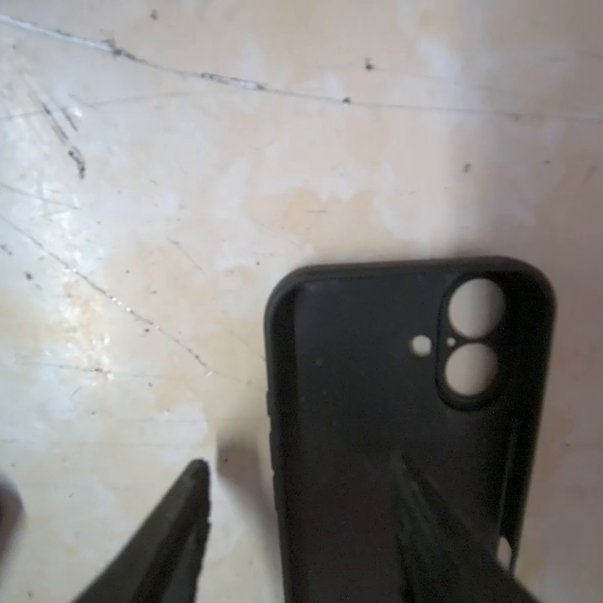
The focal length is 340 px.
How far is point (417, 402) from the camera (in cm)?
10.1
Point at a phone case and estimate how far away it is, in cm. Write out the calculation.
Position in the image: (373, 375)
Opposite edges: (270, 429), (538, 429)
Apparent size = 538 - 270 = 268 px
Real size ≈ 8.0 cm
Distance = focal length * real size / apparent size = 340 * 8.0 / 268 = 10.1 cm
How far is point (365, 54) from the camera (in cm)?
7.9
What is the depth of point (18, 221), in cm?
8.4
